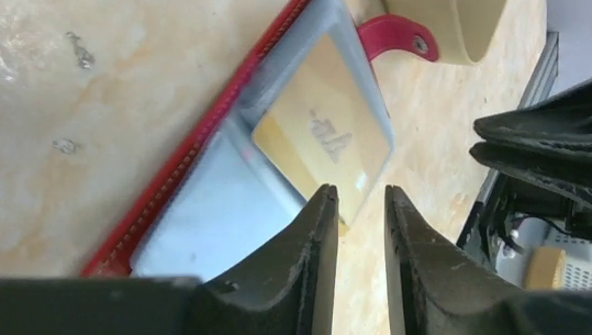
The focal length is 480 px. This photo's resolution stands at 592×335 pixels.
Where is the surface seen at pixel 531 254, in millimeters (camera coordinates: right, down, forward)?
(378, 141, 729)

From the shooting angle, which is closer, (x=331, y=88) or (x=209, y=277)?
(x=209, y=277)

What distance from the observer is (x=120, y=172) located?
15.0cm

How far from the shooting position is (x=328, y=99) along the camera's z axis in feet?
0.648

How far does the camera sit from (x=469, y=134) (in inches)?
16.21

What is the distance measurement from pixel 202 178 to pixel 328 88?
0.066m

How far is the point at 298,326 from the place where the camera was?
0.083 metres

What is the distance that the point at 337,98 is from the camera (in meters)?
0.202

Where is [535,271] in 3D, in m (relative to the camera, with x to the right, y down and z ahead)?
(0.376, 0.165, 0.713)

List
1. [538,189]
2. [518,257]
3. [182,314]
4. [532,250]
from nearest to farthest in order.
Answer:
1. [182,314]
2. [538,189]
3. [518,257]
4. [532,250]

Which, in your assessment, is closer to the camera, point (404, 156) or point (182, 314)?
point (182, 314)

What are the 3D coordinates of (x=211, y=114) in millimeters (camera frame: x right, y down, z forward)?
(-28, -18, 167)

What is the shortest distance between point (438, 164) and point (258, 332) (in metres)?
0.330

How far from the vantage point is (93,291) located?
36mm

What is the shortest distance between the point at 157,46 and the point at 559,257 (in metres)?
0.744

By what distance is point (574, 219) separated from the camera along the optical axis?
1.542ft

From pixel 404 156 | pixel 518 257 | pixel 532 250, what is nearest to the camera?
pixel 404 156

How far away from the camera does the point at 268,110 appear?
17.3 centimetres

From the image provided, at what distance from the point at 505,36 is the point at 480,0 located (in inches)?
7.24

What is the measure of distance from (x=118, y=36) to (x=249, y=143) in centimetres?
5.7

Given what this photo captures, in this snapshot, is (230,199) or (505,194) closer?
(230,199)

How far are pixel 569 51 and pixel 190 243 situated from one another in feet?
2.454

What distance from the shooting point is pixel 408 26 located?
8.88 inches
